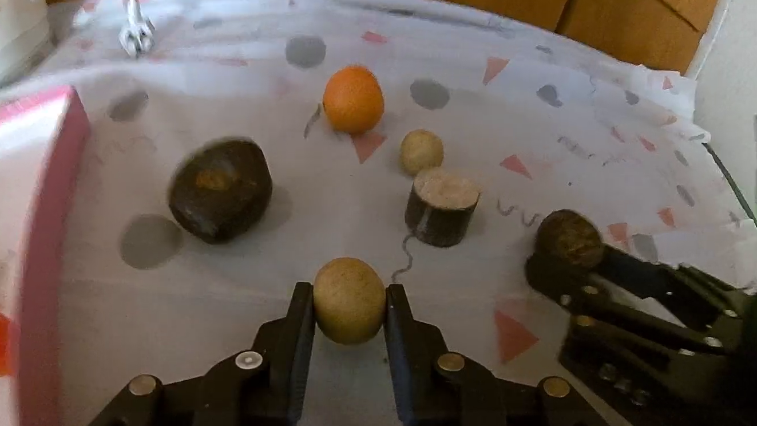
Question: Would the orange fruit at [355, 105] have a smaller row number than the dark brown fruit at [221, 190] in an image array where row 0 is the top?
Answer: Yes.

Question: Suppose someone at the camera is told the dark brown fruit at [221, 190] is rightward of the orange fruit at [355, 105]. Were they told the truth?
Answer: No.

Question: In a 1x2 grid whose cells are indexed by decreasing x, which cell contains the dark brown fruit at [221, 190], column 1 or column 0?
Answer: Column 1.

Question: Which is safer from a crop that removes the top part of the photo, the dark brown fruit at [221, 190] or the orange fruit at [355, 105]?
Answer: The dark brown fruit.

